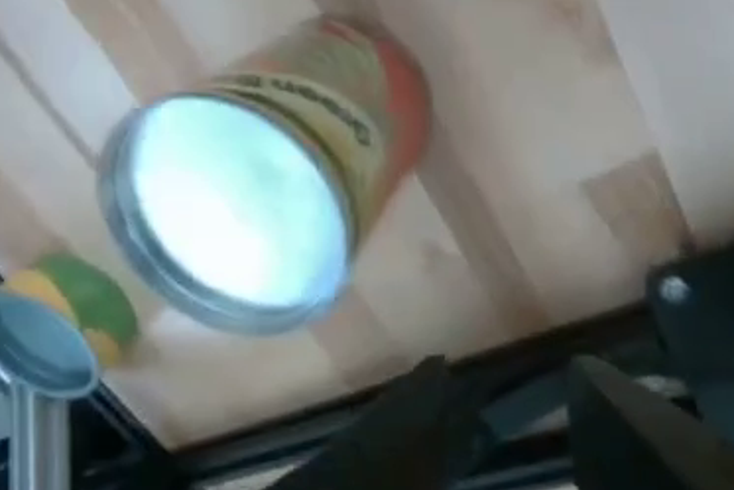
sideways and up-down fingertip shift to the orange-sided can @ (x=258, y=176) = 5.6 centimeters left, 2.5 centimeters up
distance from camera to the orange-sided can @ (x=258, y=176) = 14.9 centimeters
